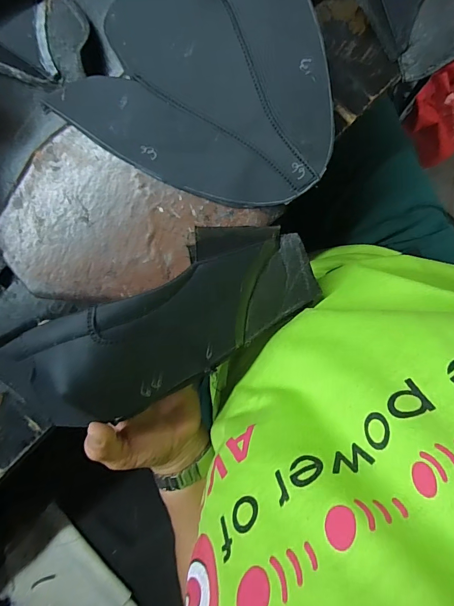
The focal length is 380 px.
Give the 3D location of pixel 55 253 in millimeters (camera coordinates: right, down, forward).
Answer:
(-155, -47, 357)

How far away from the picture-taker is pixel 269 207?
313 millimetres

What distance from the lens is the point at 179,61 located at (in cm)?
28.2

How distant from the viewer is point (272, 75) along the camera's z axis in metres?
0.272

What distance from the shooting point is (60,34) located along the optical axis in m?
0.316

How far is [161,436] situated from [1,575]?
71.3cm

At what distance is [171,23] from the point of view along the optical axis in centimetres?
27.4

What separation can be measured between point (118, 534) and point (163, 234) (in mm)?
624

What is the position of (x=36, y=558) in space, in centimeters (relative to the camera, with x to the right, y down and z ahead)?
(-33.8, 45.3, 77.7)

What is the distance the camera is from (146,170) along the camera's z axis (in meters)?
0.319

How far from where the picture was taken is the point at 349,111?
30.2 cm

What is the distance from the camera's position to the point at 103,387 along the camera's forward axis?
0.875 ft

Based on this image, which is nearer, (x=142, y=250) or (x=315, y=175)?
(x=315, y=175)

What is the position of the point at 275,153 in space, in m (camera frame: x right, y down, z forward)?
(0.038, -0.120, 0.286)

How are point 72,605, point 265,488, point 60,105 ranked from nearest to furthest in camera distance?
point 265,488 → point 60,105 → point 72,605

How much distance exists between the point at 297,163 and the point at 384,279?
0.393ft

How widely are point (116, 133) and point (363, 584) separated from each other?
33.1 cm

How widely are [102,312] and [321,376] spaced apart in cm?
15.0

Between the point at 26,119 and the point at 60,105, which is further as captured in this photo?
the point at 26,119

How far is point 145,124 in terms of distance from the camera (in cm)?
30.2

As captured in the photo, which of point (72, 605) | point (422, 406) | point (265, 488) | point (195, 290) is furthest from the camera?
point (72, 605)

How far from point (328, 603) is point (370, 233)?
336mm

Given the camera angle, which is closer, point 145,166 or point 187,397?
point 145,166
